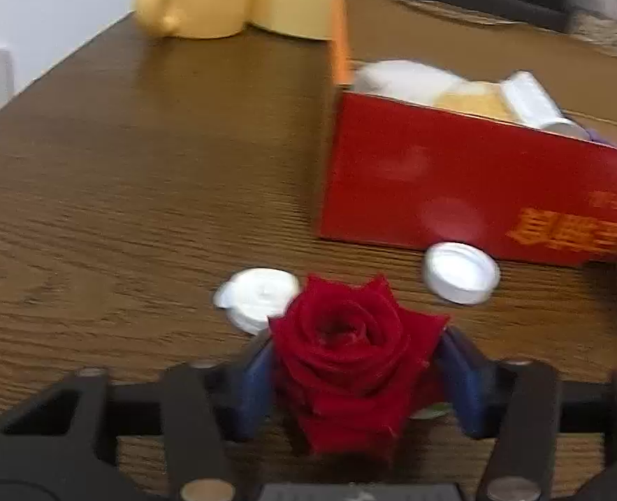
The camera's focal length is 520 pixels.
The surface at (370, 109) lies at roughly 186 mm from the camera.
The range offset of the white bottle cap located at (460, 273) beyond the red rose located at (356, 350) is 80 mm.
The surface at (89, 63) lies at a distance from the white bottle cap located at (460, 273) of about 311 mm.
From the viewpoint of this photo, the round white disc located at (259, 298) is 188 mm away.
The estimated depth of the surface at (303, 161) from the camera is 282 mm.
